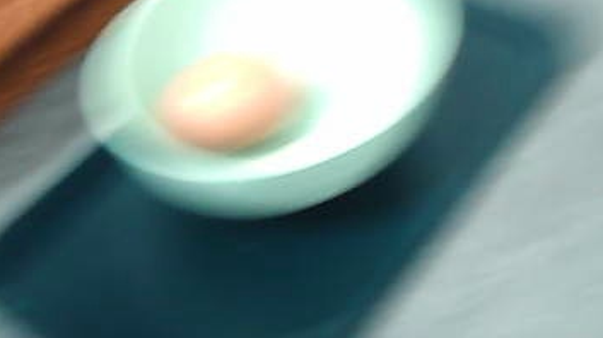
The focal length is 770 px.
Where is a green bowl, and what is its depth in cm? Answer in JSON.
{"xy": [351, 7], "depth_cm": 34.4}
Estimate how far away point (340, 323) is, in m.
0.292
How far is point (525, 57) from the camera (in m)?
0.362
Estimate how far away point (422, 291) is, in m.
0.301
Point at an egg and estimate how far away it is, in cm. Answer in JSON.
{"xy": [226, 101], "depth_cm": 31.7}
